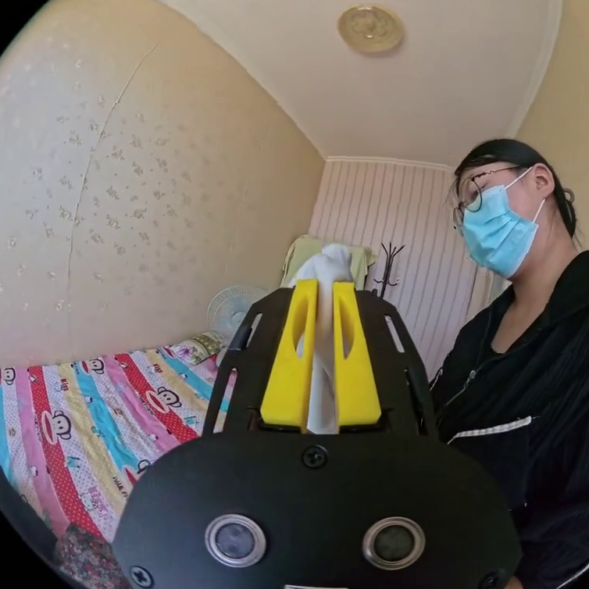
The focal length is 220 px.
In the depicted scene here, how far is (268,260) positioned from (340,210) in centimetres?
126.8

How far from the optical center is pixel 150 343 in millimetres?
1562

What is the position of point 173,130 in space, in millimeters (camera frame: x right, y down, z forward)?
(-922, -1155, 1202)

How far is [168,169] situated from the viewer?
1311 mm

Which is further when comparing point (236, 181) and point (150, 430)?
point (236, 181)

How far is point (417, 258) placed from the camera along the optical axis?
250.0 centimetres

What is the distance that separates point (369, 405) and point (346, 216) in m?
3.105

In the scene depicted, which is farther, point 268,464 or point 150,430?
point 150,430

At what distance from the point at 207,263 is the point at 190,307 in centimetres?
40.8

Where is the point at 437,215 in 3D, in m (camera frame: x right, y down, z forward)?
(1.844, -1.034, 2.366)

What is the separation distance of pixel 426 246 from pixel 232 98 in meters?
2.723

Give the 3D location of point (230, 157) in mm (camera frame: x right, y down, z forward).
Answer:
(-602, -1207, 1720)

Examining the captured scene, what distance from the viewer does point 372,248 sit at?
8.960 feet

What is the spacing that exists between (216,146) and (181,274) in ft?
3.612

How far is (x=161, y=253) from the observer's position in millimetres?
1493

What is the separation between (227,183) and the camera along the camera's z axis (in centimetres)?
179.6

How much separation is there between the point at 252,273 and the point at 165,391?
5.009ft

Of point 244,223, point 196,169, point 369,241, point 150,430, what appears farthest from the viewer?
point 369,241

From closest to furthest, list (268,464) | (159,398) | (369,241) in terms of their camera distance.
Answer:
1. (268,464)
2. (159,398)
3. (369,241)

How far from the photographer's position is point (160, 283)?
1.552 metres

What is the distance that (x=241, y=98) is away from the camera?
151.8 centimetres

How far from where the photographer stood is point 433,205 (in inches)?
94.01
